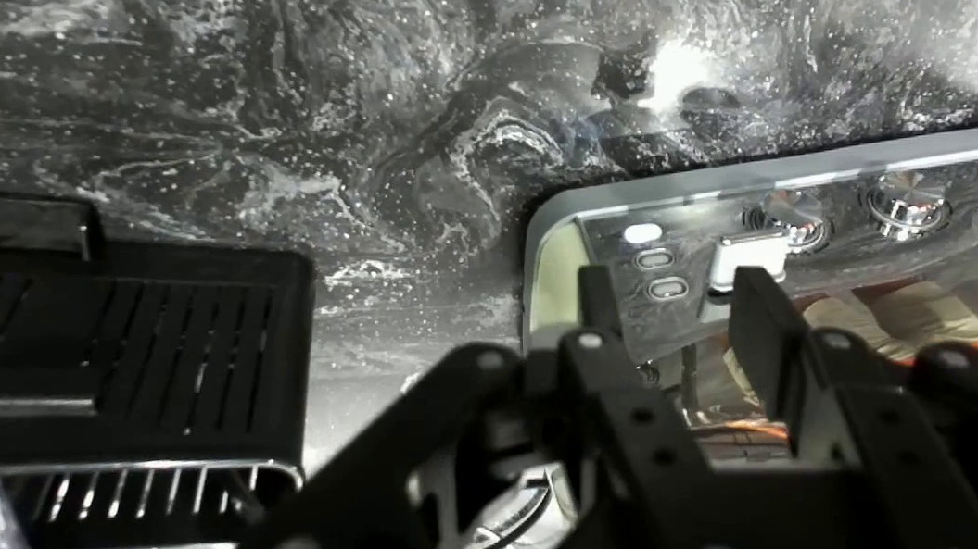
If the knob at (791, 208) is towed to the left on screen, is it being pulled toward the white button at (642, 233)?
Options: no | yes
yes
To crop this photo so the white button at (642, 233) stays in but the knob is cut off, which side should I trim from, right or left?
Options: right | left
right
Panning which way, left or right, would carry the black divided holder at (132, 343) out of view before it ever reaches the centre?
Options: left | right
right
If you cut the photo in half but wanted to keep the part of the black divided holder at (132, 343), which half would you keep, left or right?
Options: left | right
left
